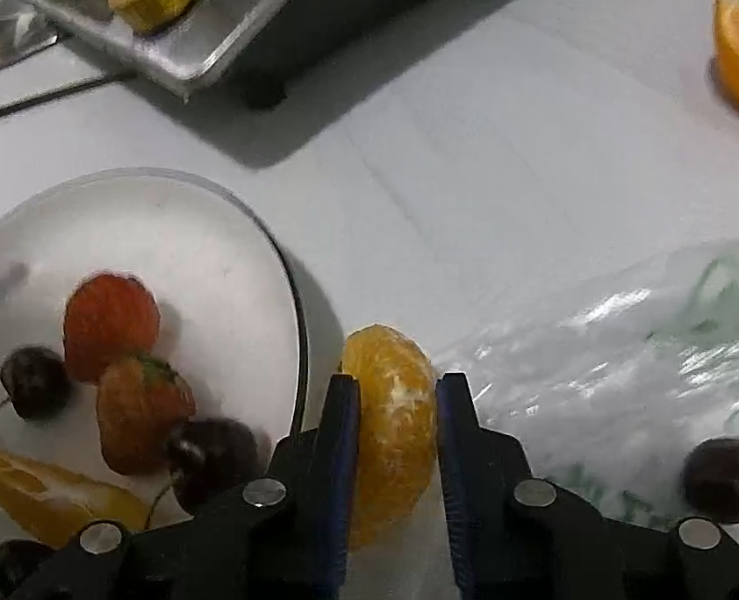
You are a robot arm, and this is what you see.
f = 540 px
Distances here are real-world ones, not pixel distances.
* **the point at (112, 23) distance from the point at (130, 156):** 7.2 cm
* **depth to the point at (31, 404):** 15.4 cm
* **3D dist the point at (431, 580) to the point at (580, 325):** 8.5 cm
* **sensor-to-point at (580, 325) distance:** 14.9 cm
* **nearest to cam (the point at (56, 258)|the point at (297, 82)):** the point at (56, 258)
